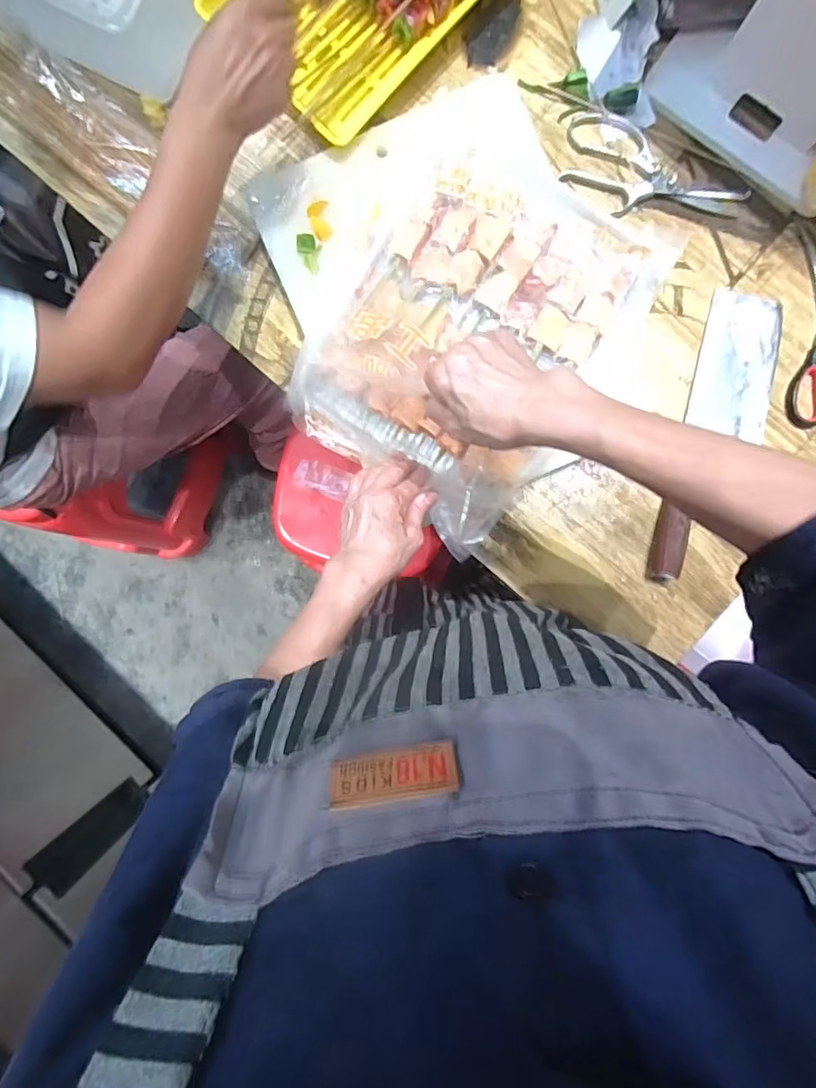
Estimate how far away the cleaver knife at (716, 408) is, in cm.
56.2
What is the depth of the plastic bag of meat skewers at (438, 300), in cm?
49.6
